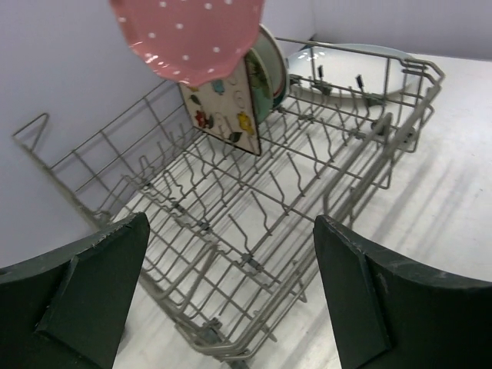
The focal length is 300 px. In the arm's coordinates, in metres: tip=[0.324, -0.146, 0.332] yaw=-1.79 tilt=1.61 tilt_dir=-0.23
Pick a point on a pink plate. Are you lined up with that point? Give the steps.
Pink plate: at (194, 41)
Going straight down, the gripper lands at: (305, 362)
Gap right in the image ≈ -0.057 m
Gap up in the image ≈ 0.275 m
Image right, in the arm's axes = (cos(yaw), sin(yaw)) = (cos(-1.79), sin(-1.79)) = (-0.217, -0.976)
Image up, in the arm's axes = (-sin(yaw), cos(yaw)) = (0.976, -0.217)
Move = gap right · image right + gap up · image up = -0.057 · (-0.217, -0.976) + 0.275 · (0.976, -0.217) = (0.281, -0.004) m
Target = tip + move = (0.324, -0.146) + (0.281, -0.004) = (0.605, -0.150) m
Length of the move = √(0.281² + (-0.004)²) = 0.281 m
Lined up (within 0.02 m)? 0.281 ≥ 0.02, so no
